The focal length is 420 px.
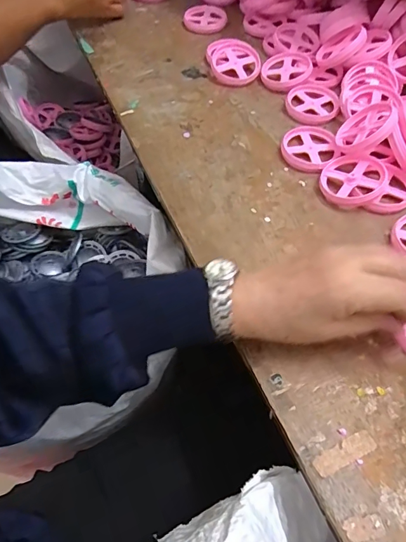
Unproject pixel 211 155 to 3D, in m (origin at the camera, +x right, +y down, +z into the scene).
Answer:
(0.010, -0.130, 0.478)

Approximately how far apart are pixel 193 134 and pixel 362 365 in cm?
31.7

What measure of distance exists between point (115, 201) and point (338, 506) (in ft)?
1.367

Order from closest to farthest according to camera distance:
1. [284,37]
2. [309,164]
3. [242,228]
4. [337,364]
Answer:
1. [337,364]
2. [242,228]
3. [309,164]
4. [284,37]

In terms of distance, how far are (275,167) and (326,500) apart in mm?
324

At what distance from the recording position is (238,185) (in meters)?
0.449

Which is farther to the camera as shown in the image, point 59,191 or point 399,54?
point 59,191

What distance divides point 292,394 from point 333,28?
49.6 cm

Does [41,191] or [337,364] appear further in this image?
[41,191]

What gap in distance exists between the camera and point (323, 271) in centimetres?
28.5

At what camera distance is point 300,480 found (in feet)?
1.104

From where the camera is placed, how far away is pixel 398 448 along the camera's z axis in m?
0.300

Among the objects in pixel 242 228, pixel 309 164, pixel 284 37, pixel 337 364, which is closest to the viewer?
pixel 337 364

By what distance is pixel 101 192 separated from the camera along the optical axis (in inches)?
22.60

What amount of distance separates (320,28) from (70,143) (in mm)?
492

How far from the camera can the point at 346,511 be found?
277 mm

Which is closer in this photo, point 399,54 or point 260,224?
point 260,224

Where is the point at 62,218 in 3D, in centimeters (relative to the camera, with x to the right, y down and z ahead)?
(-21.0, -7.9, 63.2)

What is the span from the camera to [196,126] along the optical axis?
1.662ft

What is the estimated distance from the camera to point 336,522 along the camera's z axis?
0.274m

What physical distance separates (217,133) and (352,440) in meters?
0.355

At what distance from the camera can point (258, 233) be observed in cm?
41.2

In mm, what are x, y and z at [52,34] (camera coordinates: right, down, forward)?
(-295, -464, 831)
